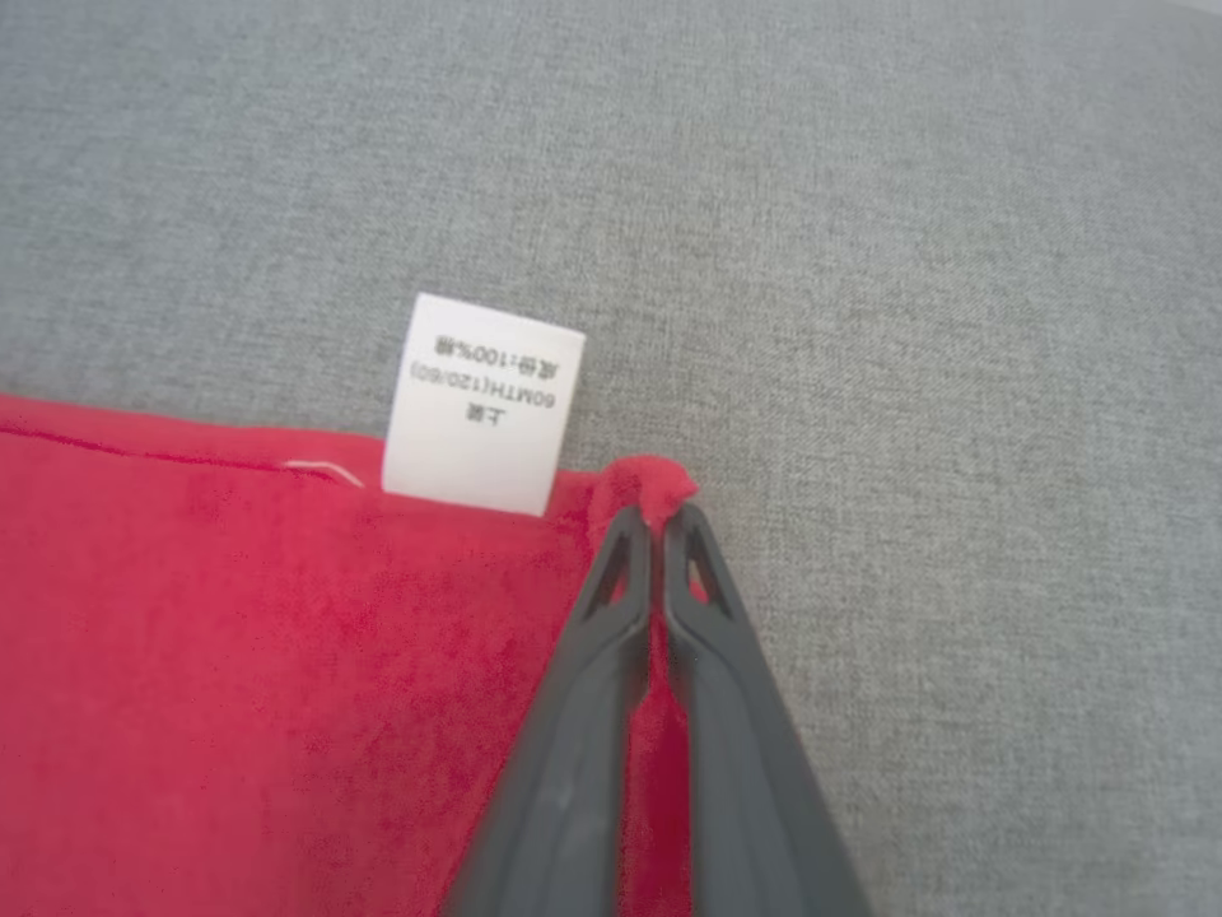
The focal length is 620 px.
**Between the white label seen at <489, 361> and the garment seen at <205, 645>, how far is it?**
~6.5 cm

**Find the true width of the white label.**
~2.5 cm

